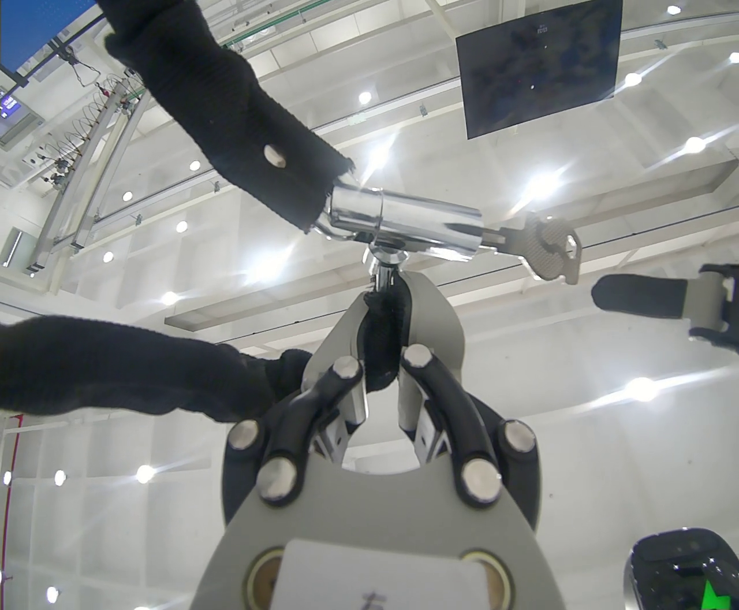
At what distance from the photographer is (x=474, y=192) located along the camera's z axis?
12.132 ft

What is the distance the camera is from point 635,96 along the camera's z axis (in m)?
3.395

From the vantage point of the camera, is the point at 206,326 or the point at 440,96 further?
the point at 206,326

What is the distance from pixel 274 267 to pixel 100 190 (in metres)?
3.622

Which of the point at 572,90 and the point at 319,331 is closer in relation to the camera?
the point at 572,90

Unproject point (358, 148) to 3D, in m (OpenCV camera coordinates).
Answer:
(-0.394, -2.063, 4.113)

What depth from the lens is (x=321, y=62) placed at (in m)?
4.360

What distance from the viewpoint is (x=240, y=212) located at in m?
4.442

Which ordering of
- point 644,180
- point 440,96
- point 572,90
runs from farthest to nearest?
point 440,96, point 644,180, point 572,90

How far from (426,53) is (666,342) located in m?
4.977

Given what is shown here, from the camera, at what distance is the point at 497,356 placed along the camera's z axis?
3.483 metres

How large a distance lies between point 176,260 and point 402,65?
4.847 m

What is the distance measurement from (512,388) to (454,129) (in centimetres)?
350.9

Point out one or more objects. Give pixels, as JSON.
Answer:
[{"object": "chrome cylinder lock", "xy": [416, 224]}, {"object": "silver key", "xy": [545, 251]}]

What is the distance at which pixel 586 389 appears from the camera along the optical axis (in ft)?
10.466

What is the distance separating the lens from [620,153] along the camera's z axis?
3404 millimetres

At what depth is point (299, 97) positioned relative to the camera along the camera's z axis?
445.1cm

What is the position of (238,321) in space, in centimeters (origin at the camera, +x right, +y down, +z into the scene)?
(-263.2, 62.0, 485.8)
